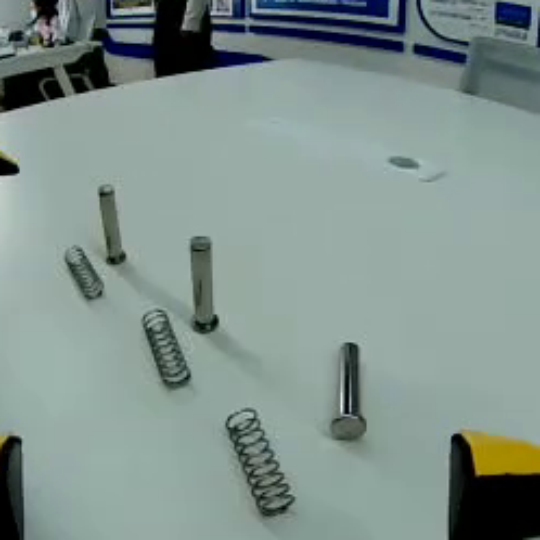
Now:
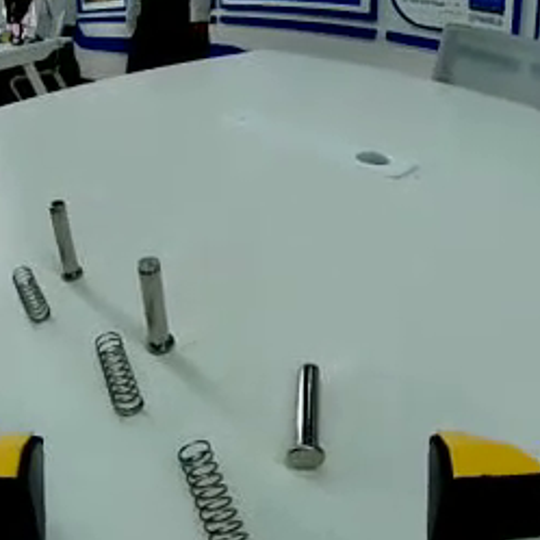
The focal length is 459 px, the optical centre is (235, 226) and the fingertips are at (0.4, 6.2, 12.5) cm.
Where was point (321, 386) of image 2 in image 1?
[360, 363]
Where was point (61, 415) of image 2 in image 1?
[108, 388]
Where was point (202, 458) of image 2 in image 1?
[250, 426]
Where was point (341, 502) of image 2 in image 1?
[380, 472]
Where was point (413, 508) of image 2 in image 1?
[437, 502]
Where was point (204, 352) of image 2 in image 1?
[244, 333]
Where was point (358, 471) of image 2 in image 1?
[396, 445]
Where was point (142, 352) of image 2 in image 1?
[187, 331]
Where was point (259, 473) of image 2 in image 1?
[303, 442]
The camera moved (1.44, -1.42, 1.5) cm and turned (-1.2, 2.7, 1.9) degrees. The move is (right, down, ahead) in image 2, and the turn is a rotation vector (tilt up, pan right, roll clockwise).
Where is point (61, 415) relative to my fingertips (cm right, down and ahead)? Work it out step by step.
Same point in image 1: (108, 388)
Lens distortion: too large to triangulate
Estimated depth ≈ 20.8 cm
Right of the camera ≈ -8.9 cm
Down from the camera ≈ 9.6 cm
Offset = (right, down, depth) - fingertips = (-8.9, 9.6, 20.8) - (0.4, 6.2, 12.5) = (-9.3, 3.4, 8.3) cm
Would closing now pinch that exact spot? no
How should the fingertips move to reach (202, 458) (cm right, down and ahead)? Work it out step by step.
Same point in image 1: (250, 426)
Lens distortion: too large to triangulate
Estimated depth ≈ 18.9 cm
Right of the camera ≈ -1.5 cm
Down from the camera ≈ 10.5 cm
Offset = (right, down, depth) - fingertips = (-1.5, 10.5, 18.9) - (0.4, 6.2, 12.5) = (-1.9, 4.3, 6.4) cm
Would closing now pinch that exact spot? no
